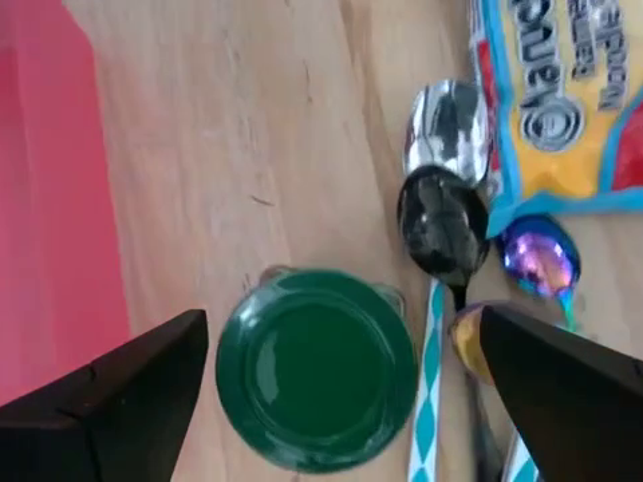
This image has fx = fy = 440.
Estimate the camera's range to the spot at pixel (79,206).
=> 20.6 cm.
From the camera, how far is the spot at pixel (490,240)?
=> 19.0 cm.
Could you tell me how far apart the spot at pixel (490,240) and the spot at pixel (79,206) really are?
=> 19.2 cm.
If I'm looking through this camera, how far away is the spot at pixel (501,169)?
=> 17.9 cm.
Give me the difference in range between the spot at pixel (517,139) and the spot at pixel (233,319), the first being farther.
=> 8.6 cm.
Between the spot at pixel (369,95) and the spot at pixel (543,423), which is at greater depth?
=> The spot at pixel (369,95).
